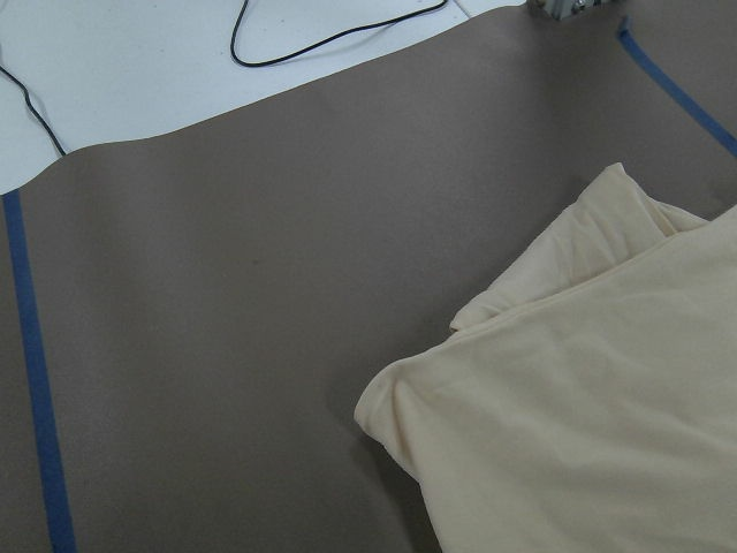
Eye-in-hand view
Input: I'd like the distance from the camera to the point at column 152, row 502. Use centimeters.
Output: 23.3 cm
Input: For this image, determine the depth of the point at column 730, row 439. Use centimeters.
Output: 23.1 cm
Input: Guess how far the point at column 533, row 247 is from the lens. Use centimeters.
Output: 28.4 cm
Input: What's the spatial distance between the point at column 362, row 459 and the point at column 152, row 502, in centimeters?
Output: 9.3 cm
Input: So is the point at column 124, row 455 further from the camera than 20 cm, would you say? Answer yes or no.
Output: yes
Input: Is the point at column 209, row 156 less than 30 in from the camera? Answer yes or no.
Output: yes
